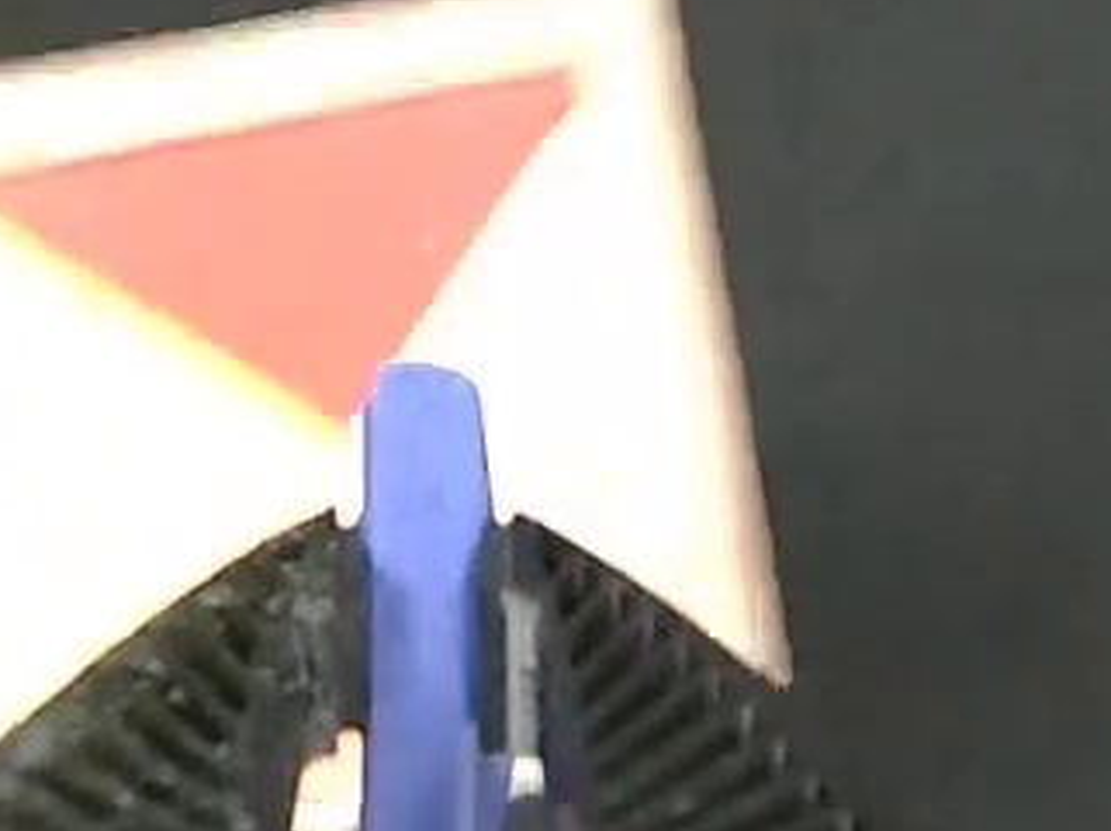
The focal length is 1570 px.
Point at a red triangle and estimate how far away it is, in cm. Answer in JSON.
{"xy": [302, 240], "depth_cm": 23.3}
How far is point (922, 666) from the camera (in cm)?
27.1
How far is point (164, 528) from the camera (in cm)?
23.8
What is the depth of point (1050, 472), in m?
0.27
